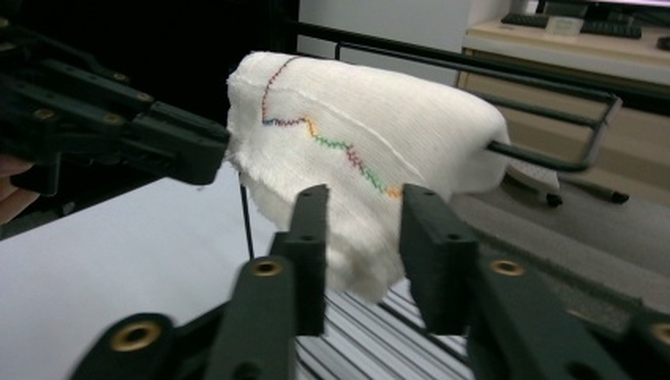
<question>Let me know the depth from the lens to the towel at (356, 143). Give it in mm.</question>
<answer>139</answer>
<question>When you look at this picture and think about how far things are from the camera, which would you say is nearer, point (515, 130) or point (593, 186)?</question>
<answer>point (515, 130)</answer>
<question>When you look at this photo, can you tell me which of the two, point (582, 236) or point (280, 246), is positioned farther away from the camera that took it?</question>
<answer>point (582, 236)</answer>
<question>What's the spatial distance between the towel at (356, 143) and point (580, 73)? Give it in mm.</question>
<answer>1216</answer>
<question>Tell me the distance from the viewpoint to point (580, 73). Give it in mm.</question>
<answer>1041</answer>
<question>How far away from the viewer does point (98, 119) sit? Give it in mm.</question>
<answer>144</answer>
